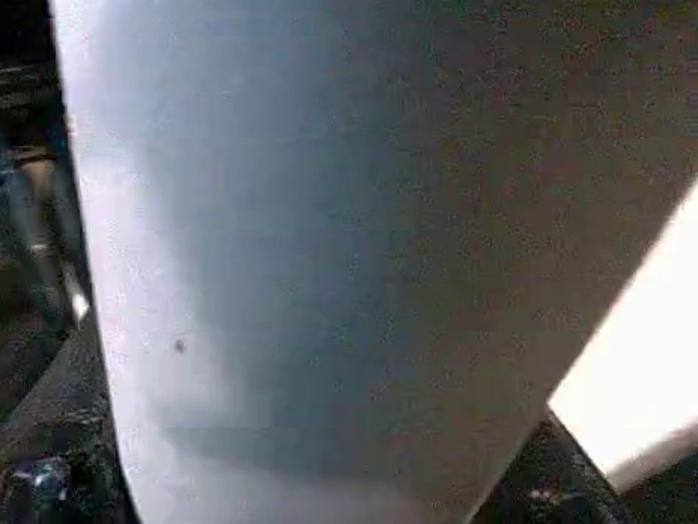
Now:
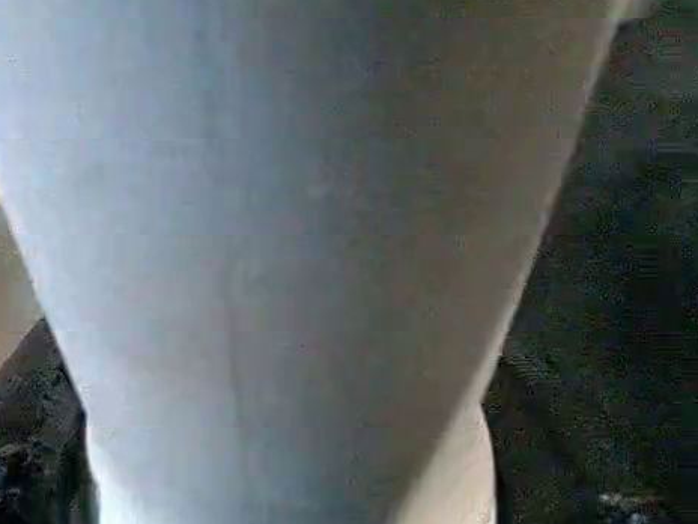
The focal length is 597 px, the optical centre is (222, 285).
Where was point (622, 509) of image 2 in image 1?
on the gripper
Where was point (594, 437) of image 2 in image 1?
on the gripper
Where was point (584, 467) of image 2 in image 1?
on the gripper
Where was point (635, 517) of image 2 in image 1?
on the gripper
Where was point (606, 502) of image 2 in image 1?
on the gripper
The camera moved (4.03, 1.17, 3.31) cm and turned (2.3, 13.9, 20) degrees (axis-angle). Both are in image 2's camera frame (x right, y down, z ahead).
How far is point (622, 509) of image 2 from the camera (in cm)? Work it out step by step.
In image 1: it moves with the camera, so can't triangulate
Depth by eye ~ 6.0 cm
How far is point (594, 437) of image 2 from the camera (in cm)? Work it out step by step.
In image 1: it moves with the camera, so can't triangulate
Depth by eye ~ 6.7 cm
